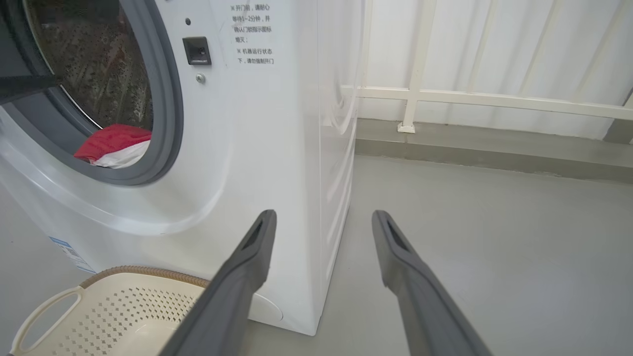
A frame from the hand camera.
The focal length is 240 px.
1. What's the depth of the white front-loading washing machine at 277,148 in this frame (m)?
0.220 metres
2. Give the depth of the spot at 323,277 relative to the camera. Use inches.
16.1 inches
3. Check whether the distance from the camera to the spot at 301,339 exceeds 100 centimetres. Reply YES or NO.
NO
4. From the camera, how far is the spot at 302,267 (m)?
0.316 metres
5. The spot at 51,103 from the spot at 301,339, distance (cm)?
57.9 centimetres
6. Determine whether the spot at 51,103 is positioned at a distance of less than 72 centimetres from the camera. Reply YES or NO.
YES
